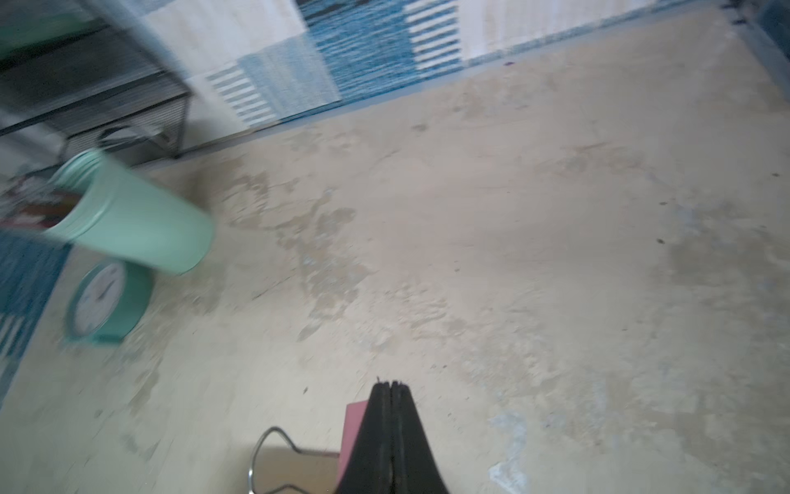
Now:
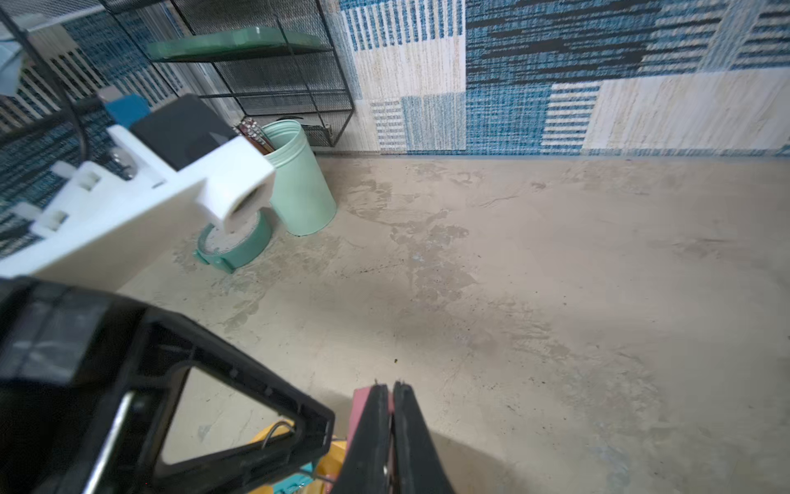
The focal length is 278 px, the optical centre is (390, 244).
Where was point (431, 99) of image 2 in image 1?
[273, 52]
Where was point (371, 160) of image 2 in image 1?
[240, 146]
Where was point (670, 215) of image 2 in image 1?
[550, 127]
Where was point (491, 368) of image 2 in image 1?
[396, 367]
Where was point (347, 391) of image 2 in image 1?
[265, 439]
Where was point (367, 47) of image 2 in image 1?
[157, 6]
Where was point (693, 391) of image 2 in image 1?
[576, 329]
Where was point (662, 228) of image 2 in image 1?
[543, 146]
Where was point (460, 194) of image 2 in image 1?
[341, 165]
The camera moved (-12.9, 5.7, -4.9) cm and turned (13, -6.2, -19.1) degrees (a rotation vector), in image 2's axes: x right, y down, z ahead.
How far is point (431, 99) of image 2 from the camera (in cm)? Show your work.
Same point in image 1: (273, 52)
Lens distortion: small, but non-square pixels can throw off triangulation
Depth by eye ≈ 55.0 cm
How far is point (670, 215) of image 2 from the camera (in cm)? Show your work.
Same point in image 1: (550, 127)
Lens distortion: small
With the camera's turn undone = (550, 127) rotated by (-13, 6.2, 19.1) degrees = (604, 253)
Disparity in x = 604 - 670 = -66 px
Pixels from centre = 604 - 390 = 214 px
Depth = (focal length × move right - pixels from centre × move ahead) / disparity = (278 × (-12.9) - 214 × (-4.9)) / (-66) = (-3586.2 - (-1048.6)) / (-66) = -2537.6 / (-66) = 38.4 cm
